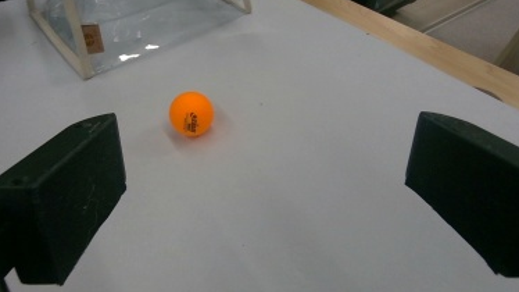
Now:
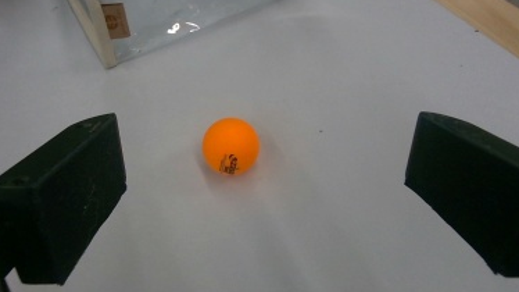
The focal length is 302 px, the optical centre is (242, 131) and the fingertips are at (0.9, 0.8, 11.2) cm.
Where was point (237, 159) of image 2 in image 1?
[197, 116]
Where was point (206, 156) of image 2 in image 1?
[172, 120]
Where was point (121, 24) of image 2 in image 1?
[97, 41]
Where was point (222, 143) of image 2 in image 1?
[184, 106]
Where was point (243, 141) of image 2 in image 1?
[200, 104]
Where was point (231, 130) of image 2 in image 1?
[190, 97]
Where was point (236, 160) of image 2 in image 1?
[196, 117]
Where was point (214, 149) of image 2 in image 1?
[178, 111]
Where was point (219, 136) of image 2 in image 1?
[182, 102]
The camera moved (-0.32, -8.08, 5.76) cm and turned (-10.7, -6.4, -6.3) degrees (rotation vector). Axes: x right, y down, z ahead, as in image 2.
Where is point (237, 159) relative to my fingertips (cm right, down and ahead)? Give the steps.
Same point in image 1: (197, 116)
Lens distortion: small
Without the rotation = (197, 116) rotated by (10.7, 6.4, 6.3) degrees = (235, 56)
Parallax in y = 56 − 159 = -103 px
Pixels from centre = 56 − 131 = -75 px
Depth = (focal length × move down − pixels from centre × move ahead) / parallax = (302 × (-8.08) − (-75) × 5.76) / (-103) = (-2440.16 − (-432)) / (-103) = -2008.16 / (-103) = 19.5 cm
Right of the camera = (x − centre x) × depth / focal length = (237 − 242) × 19.5 / 302 = -0.3 cm
Down from the camera = (y − centre y) × depth / focal length = (159 − 131) × 19.5 / 302 = 1.8 cm
From the fingertips = (right, down, depth) − fingertips = (-0.3, 1.8, 19.5) − (0.9, 0.8, 11.2) = (-1.2, 1.0, 8.3) cm
If I closed now, would that point be between the fingertips? no
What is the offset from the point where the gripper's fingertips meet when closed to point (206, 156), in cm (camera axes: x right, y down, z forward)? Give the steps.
Same point in image 1: (172, 120)
Lens distortion: small
Without the rotation = (172, 120) rotated by (10.7, 6.4, 6.3) degrees = (210, 57)
Parallax in y = 57 − 156 = -99 px
Pixels from centre = 57 − 131 = -74 px
Depth = (focal length × move down − pixels from centre × move ahead) / parallax = (302 × (-8.08) − (-74) × 5.76) / (-99) = (-2440.16 − (-426.24)) / (-99) = -2013.92 / (-99) = 20.3 cm
Right of the camera = (x − centre x) × depth / focal length = (206 − 242) × 20.3 / 302 = -2.4 cm
Down from the camera = (y − centre y) × depth / focal length = (156 − 131) × 20.3 / 302 = 1.7 cm
From the fingertips = (right, down, depth) − fingertips = (-2.4, 1.7, 20.3) − (0.9, 0.8, 11.2) = (-3.3, 0.9, 9.1) cm
If I closed now, would that point be between the fingertips? no
